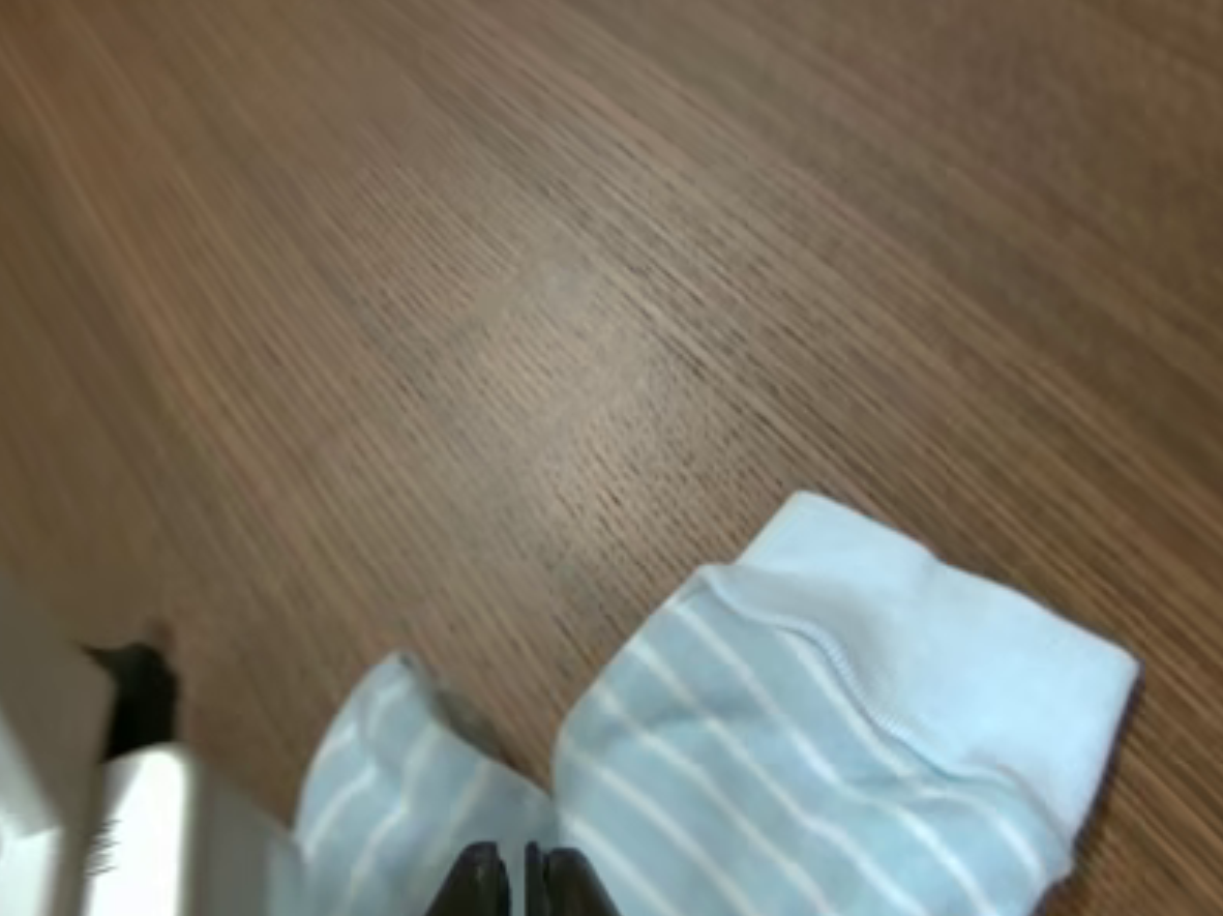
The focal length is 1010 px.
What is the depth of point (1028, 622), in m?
0.169
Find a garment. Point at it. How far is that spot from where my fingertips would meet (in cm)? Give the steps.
Where the fingertips would meet: at (537, 894), depth ~ 9.5 cm
Garment: at (836, 743), depth ~ 16.8 cm
Forward = object depth - fingertip depth = 16.8 - 9.5 = 7.3 cm
Right of the fingertips ~ 5.0 cm
Down from the fingertips ~ 0.2 cm
Total distance = sqrt(forward**2 + right**2 + down**2) = sqrt(7.3**2 + 5.0**2 + 0.2**2) = 8.9 cm
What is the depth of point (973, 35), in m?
0.218
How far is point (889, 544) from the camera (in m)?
0.182
